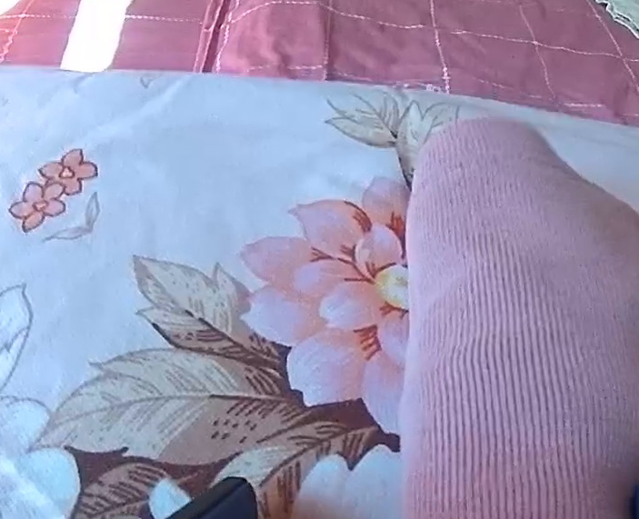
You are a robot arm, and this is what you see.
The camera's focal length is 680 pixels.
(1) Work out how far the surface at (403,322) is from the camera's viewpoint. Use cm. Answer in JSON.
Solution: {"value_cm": 19.9}
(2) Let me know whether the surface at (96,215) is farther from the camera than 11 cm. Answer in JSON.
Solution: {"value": true}
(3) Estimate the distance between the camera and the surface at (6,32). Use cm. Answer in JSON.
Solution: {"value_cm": 87.2}
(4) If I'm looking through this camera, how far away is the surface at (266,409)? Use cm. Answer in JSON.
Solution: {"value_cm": 17.6}
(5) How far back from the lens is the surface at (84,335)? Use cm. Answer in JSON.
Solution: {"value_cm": 18.5}
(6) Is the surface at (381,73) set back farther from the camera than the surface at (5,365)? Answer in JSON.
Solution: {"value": true}
